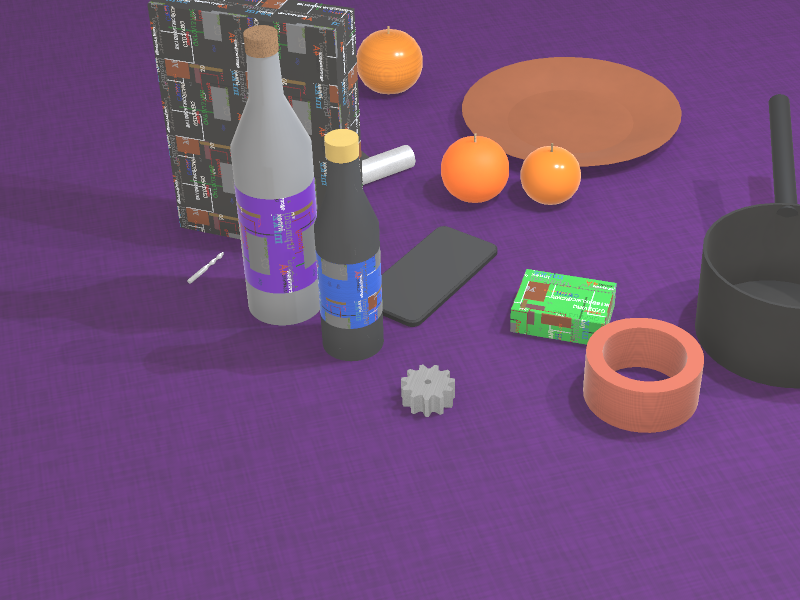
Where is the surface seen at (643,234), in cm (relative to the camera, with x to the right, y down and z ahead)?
(26.2, -7.0, 147.5)

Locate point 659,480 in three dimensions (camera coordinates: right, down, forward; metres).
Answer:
(0.224, 0.156, 1.184)

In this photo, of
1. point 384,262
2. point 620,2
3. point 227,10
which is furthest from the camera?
point 620,2

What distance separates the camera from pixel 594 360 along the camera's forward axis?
1.238 meters

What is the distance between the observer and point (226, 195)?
145.5cm

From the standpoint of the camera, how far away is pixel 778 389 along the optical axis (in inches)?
50.12

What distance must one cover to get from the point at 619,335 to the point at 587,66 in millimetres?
574

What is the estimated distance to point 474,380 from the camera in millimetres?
1293

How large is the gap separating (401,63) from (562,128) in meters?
0.213

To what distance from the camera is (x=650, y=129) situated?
162.6 centimetres

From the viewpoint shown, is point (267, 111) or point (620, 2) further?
point (620, 2)

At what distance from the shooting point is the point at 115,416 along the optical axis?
4.153 feet

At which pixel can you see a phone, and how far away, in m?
(432, 274), 1.414 m

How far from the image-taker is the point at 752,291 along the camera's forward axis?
1385 mm

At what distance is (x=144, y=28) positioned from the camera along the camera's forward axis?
1.894 meters

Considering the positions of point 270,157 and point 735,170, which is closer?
point 270,157

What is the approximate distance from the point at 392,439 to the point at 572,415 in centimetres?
16.6

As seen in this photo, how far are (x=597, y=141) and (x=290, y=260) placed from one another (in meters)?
0.477
